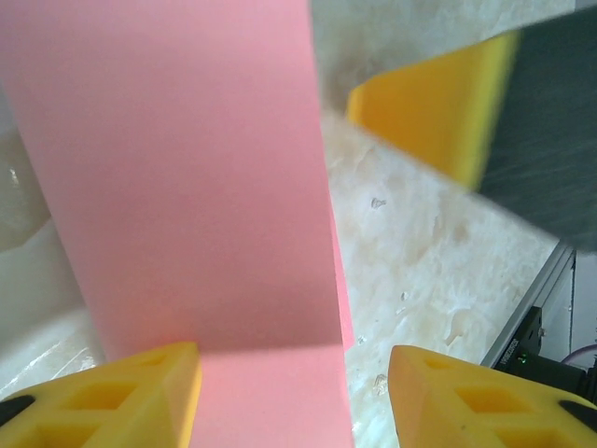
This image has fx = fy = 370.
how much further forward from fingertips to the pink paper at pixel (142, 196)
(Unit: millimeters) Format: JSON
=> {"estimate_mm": 13}
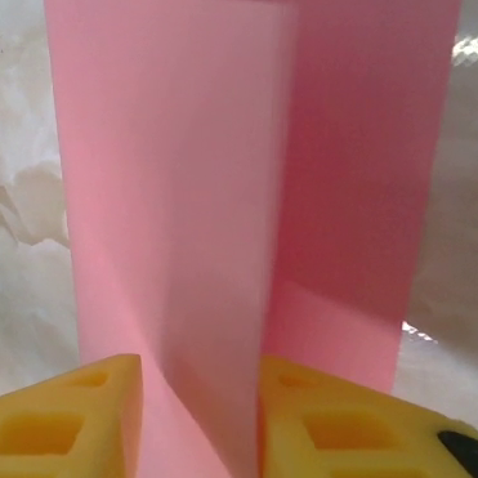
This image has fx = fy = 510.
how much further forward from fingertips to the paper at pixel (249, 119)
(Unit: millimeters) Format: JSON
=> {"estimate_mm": 21}
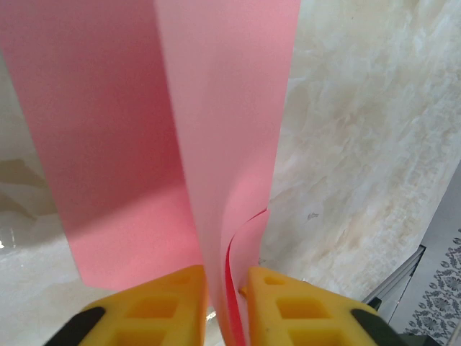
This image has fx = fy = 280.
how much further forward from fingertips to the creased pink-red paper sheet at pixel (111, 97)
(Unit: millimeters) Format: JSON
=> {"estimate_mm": 18}
